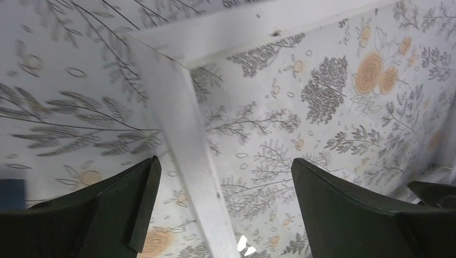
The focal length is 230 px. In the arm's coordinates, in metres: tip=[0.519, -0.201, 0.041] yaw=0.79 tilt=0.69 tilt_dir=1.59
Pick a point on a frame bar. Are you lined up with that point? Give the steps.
Frame bar: at (188, 140)
Spot straight below the gripper: (209, 146)
Gap right in the image ≈ -0.016 m
Gap up in the image ≈ 0.009 m
Image right, in the arm's axes = (cos(yaw), sin(yaw)) = (cos(0.79), sin(0.79)) = (0.704, 0.710)
Image up, in the arm's axes = (-sin(yaw), cos(yaw)) = (-0.710, 0.704)
Move = gap right · image right + gap up · image up = -0.016 · (0.704, 0.710) + 0.009 · (-0.710, 0.704) = (-0.018, -0.005) m
Target = tip + move = (0.519, -0.201) + (-0.018, -0.005) = (0.501, -0.206) m
Length of the move = √((-0.018)² + (-0.005)²) = 0.019 m
Lined up (within 0.02 m)? 0.019 < 0.02, so yes
